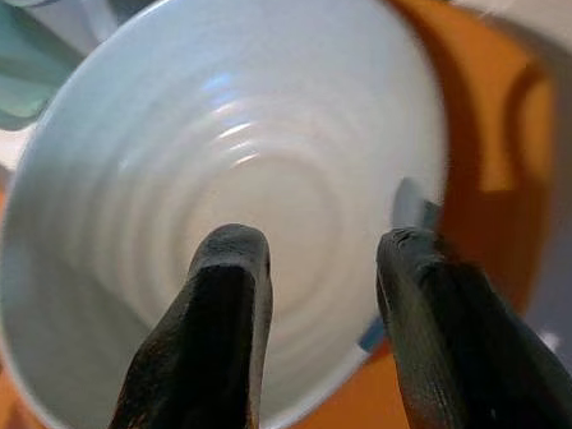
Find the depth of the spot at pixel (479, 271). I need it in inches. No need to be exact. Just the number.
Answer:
3
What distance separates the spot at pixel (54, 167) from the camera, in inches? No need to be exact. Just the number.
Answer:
7
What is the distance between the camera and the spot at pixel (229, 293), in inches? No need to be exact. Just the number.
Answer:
3
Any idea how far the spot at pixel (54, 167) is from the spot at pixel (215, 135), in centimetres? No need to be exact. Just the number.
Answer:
6
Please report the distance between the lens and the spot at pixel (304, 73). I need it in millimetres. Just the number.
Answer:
175
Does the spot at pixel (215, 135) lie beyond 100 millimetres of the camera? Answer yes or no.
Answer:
yes
